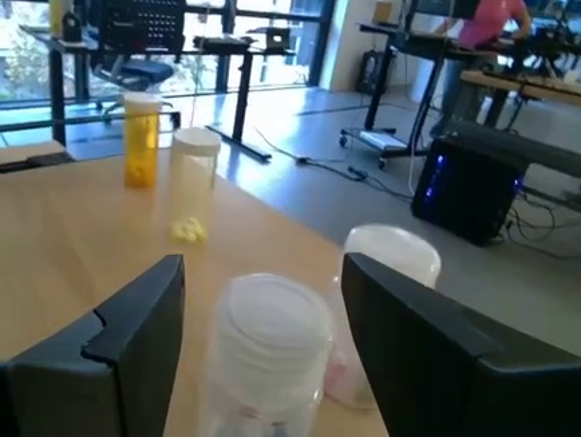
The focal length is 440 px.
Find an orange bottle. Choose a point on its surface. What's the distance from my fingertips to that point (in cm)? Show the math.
Where the fingertips would meet: pixel (272, 271), depth: about 10.9 cm
Orange bottle: pixel (139, 141), depth: about 28.5 cm
Forward = object depth - fingertip depth = 28.5 - 10.9 = 17.6 cm
Right of the fingertips: about -7.0 cm
Down from the fingertips: about -5.5 cm
Total distance = sqrt(forward^2 + right^2 + down^2) = sqrt(17.6^2 + (-7.0)^2 + (-5.5)^2) = 19.7 cm
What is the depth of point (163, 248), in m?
0.23
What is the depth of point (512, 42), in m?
2.85
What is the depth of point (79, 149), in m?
2.90
